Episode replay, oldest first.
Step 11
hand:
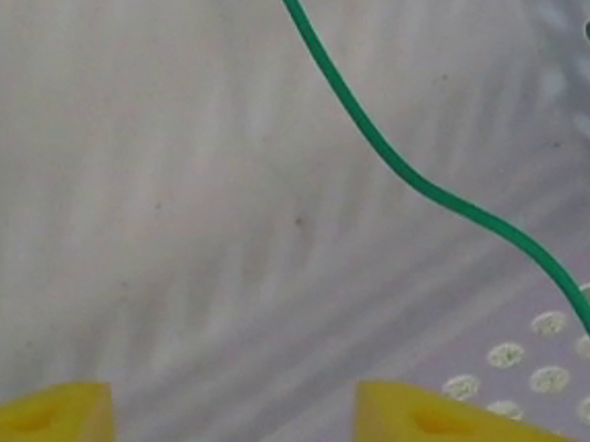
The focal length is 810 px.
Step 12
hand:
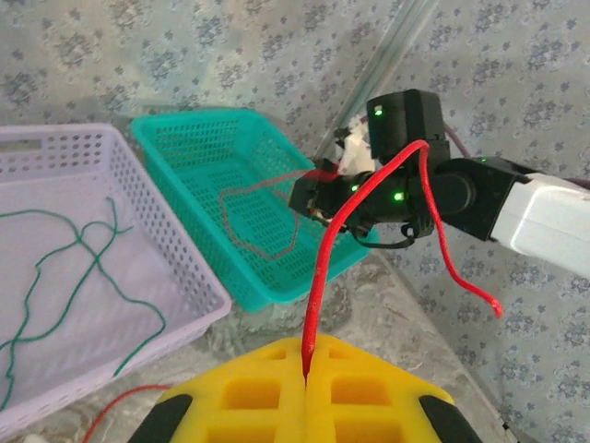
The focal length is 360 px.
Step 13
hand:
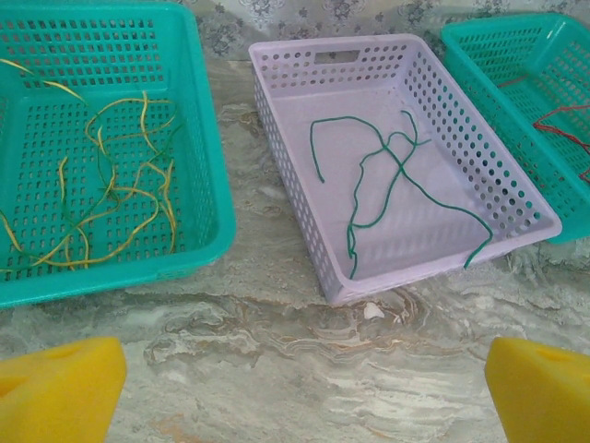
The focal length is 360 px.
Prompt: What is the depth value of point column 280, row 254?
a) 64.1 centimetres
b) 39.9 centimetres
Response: b) 39.9 centimetres

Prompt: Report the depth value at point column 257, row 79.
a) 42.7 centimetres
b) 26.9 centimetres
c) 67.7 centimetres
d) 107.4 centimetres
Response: a) 42.7 centimetres

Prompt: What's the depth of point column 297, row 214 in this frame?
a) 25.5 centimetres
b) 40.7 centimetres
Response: b) 40.7 centimetres

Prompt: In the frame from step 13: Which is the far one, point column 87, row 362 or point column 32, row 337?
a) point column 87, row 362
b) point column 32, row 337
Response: b) point column 32, row 337

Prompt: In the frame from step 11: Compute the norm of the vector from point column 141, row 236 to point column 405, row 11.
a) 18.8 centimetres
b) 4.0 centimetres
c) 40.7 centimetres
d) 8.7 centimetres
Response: d) 8.7 centimetres

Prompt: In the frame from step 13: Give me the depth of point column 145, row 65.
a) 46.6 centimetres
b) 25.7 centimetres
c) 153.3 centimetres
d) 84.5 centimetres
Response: a) 46.6 centimetres

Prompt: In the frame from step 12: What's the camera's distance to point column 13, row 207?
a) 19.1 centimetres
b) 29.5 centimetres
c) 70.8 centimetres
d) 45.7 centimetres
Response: d) 45.7 centimetres

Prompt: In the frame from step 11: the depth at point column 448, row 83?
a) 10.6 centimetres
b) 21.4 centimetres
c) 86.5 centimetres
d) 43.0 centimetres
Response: b) 21.4 centimetres

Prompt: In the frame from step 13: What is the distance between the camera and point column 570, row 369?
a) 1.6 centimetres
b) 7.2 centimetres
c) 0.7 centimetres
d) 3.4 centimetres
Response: b) 7.2 centimetres

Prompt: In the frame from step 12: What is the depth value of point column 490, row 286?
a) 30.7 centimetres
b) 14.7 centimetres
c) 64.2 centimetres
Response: c) 64.2 centimetres

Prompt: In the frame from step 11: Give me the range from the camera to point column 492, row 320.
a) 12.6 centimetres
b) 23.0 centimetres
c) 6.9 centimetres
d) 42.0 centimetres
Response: b) 23.0 centimetres

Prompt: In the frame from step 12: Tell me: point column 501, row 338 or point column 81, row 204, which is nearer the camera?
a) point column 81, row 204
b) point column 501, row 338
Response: a) point column 81, row 204

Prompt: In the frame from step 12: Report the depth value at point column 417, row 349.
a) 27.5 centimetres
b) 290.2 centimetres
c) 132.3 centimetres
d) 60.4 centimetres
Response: d) 60.4 centimetres

